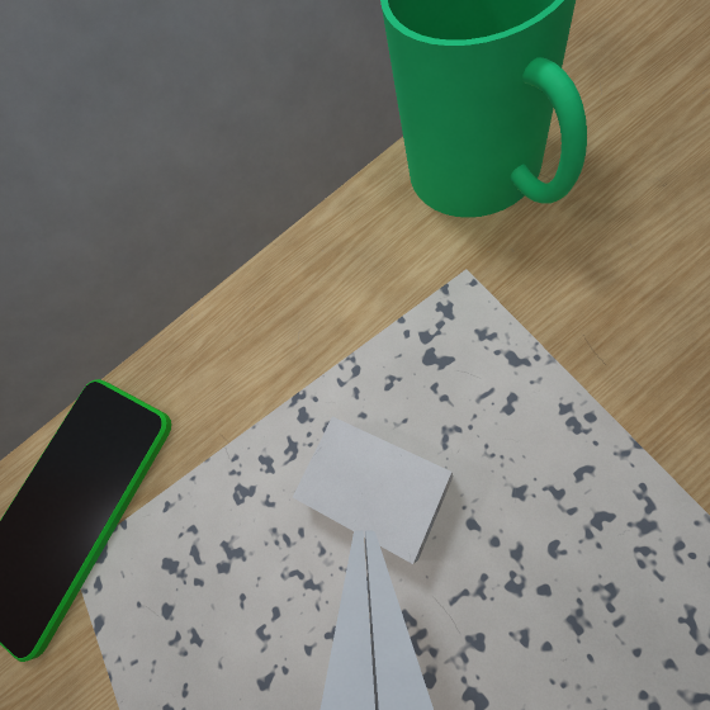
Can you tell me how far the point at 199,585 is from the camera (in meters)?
0.23

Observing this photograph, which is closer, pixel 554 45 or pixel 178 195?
pixel 554 45

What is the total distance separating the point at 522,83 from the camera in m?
0.19

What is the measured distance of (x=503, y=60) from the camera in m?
0.18

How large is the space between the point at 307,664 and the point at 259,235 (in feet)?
2.21

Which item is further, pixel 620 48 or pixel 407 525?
pixel 620 48

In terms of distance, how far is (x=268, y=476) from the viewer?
247 mm

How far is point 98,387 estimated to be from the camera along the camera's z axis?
0.28 metres

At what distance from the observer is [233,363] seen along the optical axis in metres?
0.28

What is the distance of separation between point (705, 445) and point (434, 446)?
12.1 centimetres

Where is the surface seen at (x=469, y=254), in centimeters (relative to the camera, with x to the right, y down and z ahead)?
(6.7, -5.9, 26.5)

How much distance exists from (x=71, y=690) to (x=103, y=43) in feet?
1.78

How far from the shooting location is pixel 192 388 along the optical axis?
0.28 metres

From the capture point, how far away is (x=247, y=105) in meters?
0.60

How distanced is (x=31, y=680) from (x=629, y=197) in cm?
41.4

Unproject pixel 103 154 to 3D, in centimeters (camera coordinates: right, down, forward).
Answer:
(-29.2, -23.3, 52.9)

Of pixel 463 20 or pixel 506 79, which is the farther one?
pixel 463 20
